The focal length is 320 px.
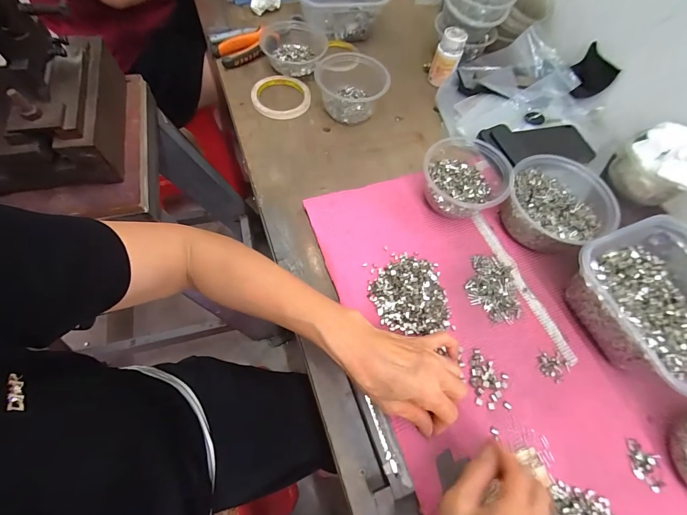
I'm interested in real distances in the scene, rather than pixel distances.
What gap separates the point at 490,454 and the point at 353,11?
70.0 cm

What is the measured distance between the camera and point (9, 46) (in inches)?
15.04

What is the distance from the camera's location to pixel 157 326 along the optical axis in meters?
0.991

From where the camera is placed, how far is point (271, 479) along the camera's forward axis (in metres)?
0.515

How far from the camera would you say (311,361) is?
0.359 metres

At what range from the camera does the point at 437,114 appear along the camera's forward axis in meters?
0.562

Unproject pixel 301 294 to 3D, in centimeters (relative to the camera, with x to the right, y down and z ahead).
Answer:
(-4.3, 3.7, 32.0)

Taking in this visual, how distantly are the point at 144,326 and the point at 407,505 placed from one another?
95.3cm

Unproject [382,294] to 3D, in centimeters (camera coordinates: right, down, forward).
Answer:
(4.7, 4.6, 38.7)

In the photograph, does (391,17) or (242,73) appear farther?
(391,17)

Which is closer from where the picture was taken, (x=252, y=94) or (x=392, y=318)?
(x=392, y=318)

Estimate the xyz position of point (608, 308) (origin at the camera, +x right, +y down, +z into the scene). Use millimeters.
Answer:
(289, 56, 346)

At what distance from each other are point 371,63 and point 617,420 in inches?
23.06

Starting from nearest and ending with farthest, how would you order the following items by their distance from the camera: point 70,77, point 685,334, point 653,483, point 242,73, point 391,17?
point 653,483, point 685,334, point 70,77, point 242,73, point 391,17

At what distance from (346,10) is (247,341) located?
35.84 inches

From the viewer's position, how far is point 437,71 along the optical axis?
0.563 m

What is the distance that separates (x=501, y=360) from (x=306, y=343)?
0.746ft

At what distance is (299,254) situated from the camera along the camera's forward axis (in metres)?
0.413

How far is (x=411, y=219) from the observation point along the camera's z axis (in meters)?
0.445

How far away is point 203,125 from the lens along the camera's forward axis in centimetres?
103.9

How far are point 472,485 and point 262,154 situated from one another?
475mm

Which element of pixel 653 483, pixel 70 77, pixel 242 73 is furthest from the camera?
pixel 242 73

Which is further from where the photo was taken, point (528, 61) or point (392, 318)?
point (528, 61)
